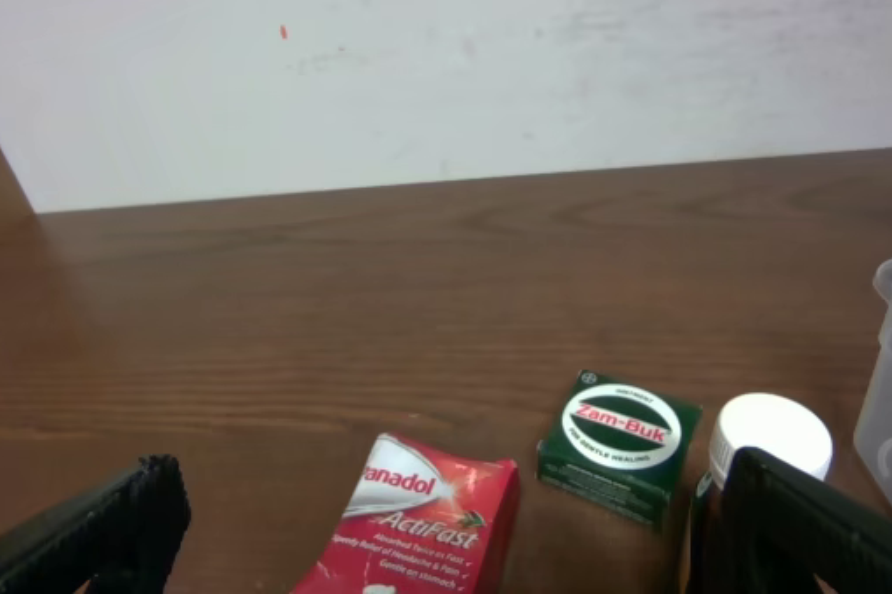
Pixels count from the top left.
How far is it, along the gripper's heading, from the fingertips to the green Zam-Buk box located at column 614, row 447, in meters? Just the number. 0.13
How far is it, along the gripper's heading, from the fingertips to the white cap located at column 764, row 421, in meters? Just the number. 0.06
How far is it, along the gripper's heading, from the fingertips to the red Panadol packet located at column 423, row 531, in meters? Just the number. 0.09
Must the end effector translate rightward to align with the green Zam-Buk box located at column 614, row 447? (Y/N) Y
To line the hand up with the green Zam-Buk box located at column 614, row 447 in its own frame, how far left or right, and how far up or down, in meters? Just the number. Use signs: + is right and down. [0.08, 0.12]
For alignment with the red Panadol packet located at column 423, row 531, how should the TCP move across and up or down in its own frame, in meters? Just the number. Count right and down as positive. [-0.01, 0.12]
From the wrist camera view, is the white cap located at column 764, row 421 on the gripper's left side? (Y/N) N
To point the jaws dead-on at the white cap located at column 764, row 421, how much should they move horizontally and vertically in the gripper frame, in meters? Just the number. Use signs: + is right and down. [0.10, 0.04]
